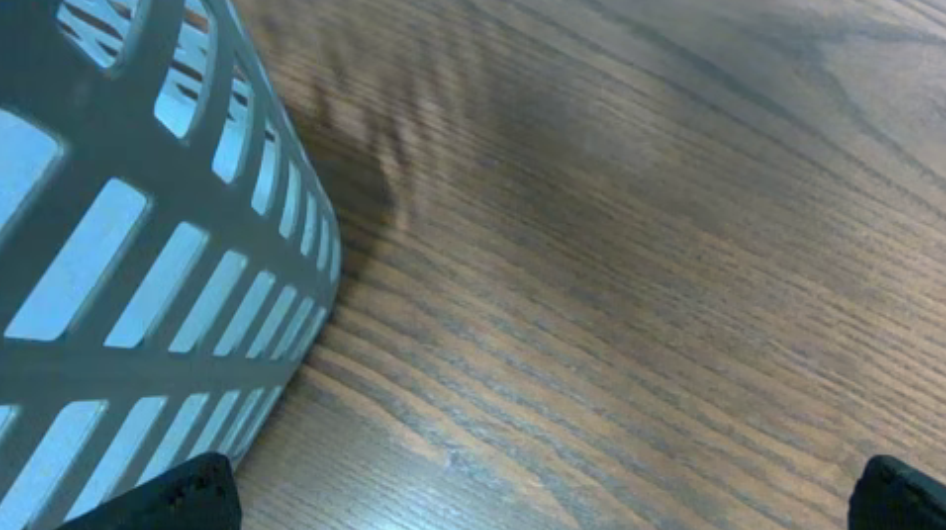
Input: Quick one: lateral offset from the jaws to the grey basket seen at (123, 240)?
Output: 0.064 metres to the left.
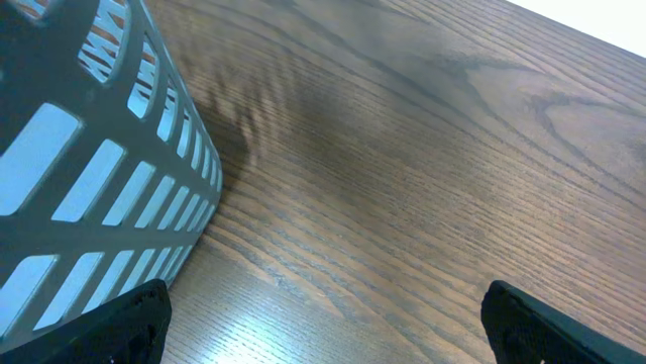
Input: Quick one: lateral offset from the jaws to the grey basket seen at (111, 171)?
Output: 0.064 metres to the left.
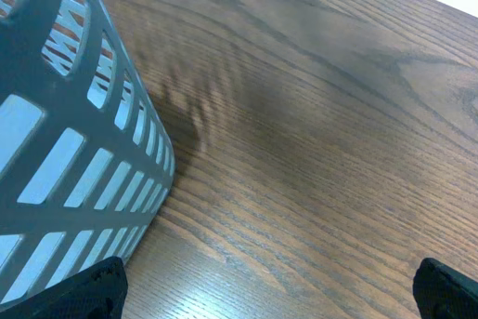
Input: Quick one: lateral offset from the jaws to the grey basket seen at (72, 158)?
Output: 0.064 metres to the left.
